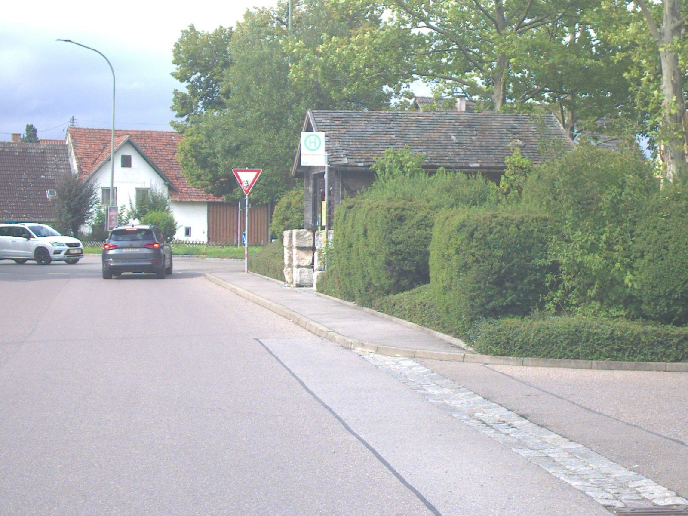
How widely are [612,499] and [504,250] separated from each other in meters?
8.35

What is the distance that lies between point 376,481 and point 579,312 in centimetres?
792

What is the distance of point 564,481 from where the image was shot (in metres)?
8.85

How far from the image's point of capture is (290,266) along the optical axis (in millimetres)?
36329

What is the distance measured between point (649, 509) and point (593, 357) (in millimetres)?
7403

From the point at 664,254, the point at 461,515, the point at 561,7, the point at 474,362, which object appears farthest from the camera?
the point at 561,7

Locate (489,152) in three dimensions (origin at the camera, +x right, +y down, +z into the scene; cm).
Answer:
(300, -217, 3040)

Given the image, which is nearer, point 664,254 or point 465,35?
point 664,254

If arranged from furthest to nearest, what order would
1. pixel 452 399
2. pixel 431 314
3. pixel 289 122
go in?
pixel 289 122 → pixel 431 314 → pixel 452 399

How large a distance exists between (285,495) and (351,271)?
17259mm

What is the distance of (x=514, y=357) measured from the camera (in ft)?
52.6

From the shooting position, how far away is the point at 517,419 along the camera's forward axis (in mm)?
11882

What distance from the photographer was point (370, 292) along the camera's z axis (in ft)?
80.1

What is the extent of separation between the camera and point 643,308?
51.9 ft

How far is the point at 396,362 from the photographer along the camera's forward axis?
16801 millimetres

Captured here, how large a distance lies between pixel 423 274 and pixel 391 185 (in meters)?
3.95

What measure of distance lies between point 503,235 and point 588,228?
1093 mm

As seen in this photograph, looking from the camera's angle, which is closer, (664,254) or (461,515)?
(461,515)

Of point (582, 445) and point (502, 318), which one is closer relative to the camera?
point (582, 445)

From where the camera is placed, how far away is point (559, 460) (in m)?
9.72

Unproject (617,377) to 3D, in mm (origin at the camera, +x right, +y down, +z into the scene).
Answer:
(2745, 1191, 14796)

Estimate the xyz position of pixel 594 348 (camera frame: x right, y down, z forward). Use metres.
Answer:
(2.65, 0.95, 15.52)

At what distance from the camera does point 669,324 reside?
50.9ft
